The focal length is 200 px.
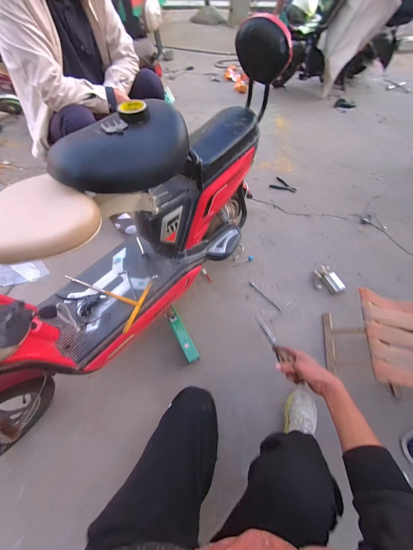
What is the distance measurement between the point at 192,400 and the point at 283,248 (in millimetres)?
888

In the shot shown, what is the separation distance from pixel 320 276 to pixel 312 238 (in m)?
0.290

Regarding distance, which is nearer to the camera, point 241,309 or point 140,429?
point 140,429

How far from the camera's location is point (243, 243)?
3.682 ft

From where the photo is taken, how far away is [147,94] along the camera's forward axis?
961 mm

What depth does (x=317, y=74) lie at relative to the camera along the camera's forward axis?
1953 millimetres

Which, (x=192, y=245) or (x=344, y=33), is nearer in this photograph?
(x=192, y=245)

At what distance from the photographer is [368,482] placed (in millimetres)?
334

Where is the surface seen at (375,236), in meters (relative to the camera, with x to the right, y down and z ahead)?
(0.950, -0.217, 1.107)

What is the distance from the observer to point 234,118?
599 millimetres

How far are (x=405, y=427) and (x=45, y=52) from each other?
1.854 metres

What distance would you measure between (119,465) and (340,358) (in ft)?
3.061

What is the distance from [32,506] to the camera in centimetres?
61.6

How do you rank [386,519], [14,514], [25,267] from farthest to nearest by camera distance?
1. [25,267]
2. [14,514]
3. [386,519]

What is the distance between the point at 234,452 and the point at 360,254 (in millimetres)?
1125

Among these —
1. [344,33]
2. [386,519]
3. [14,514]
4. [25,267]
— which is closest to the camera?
[386,519]

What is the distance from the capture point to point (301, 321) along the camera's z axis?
92.3 centimetres

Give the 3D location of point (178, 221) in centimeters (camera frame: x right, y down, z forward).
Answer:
(-8.5, -16.7, 60.5)

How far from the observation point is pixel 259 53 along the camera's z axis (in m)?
0.528

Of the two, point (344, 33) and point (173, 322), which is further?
point (344, 33)

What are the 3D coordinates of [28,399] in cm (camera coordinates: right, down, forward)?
(-59.2, 41.5, 65.3)

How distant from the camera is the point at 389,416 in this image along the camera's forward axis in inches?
28.60

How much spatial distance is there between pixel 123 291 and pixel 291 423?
2.358ft
